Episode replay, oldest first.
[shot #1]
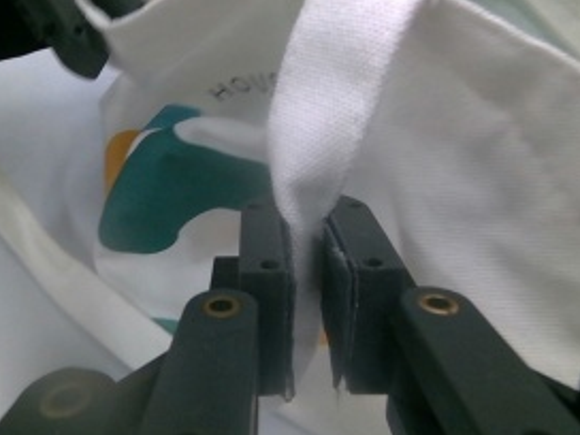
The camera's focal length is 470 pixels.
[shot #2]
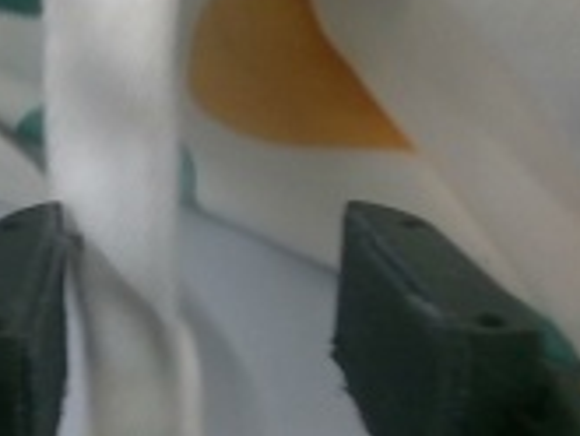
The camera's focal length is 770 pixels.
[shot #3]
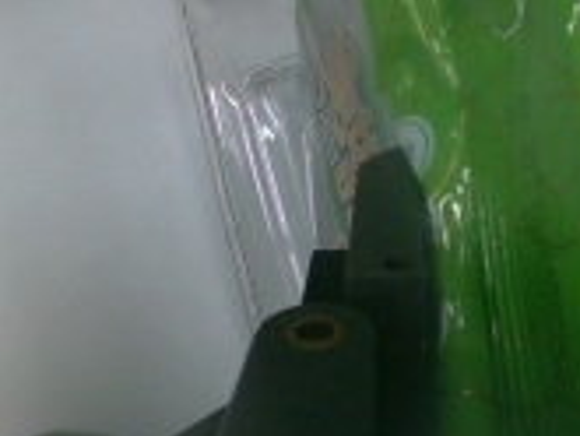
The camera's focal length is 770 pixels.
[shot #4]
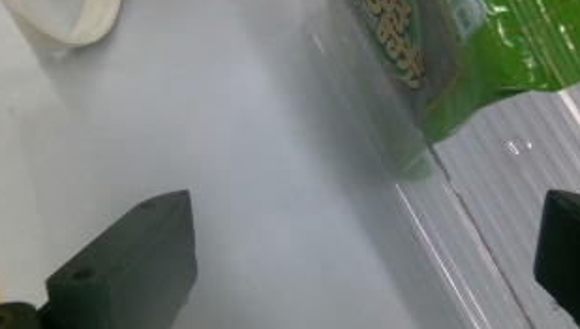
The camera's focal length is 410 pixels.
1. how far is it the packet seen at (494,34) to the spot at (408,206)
Around 5.2 in.
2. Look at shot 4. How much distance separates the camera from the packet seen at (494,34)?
Around 3.5 in.
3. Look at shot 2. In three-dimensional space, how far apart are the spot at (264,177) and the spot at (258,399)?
Around 2.3 in.
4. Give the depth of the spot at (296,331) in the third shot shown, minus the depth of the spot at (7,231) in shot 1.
-8.0 in.
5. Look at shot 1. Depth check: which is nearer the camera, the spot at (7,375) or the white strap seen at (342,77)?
The white strap seen at (342,77).
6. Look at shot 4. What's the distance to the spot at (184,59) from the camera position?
Around 9.5 in.
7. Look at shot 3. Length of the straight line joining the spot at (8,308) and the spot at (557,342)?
Around 7.8 in.
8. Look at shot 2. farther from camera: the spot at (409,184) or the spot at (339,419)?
The spot at (409,184).
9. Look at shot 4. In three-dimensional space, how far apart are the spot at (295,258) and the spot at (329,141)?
Around 2.6 in.
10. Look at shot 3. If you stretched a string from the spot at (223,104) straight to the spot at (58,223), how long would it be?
Around 2.4 in.
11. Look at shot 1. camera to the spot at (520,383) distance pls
Around 2.2 in.
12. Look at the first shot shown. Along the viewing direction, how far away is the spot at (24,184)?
Around 12.3 in.
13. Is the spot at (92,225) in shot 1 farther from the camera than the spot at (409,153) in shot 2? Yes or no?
Yes.
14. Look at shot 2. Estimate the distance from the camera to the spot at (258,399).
Around 7.2 in.
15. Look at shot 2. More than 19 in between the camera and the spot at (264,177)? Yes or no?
No.
